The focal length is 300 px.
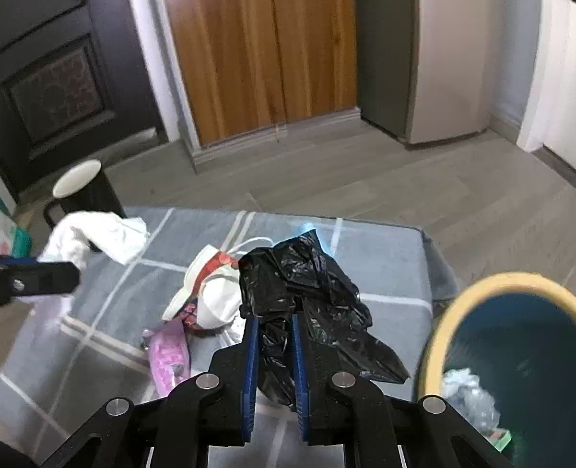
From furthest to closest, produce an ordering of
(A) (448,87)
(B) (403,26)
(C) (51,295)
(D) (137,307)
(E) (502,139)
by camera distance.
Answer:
(E) (502,139), (A) (448,87), (B) (403,26), (D) (137,307), (C) (51,295)

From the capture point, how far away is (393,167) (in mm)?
865

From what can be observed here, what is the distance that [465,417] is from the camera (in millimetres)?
320

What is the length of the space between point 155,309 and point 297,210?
501 mm

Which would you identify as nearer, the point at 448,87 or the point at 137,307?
the point at 137,307

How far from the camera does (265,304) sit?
0.453 feet

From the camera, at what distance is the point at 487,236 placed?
639mm

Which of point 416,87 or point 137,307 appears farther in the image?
point 416,87

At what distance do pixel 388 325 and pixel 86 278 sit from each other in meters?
0.386

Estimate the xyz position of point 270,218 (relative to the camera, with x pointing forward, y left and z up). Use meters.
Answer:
(0.387, 0.023, 0.020)

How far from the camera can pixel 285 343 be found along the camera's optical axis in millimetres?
124

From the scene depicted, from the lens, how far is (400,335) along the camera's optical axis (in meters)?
0.254

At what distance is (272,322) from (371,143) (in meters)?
0.968

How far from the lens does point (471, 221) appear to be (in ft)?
2.228

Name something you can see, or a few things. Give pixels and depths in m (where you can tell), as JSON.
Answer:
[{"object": "crumpled black plastic bag", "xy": [305, 290], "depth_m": 0.152}, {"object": "yellow-rimmed dark bin", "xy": [521, 381]}, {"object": "pink wrapper", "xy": [169, 355], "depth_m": 0.236}]

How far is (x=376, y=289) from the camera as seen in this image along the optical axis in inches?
11.56

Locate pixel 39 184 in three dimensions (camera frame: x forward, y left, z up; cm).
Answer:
(104.2, 119.4, 26.6)

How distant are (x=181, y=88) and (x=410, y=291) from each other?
2.574 ft
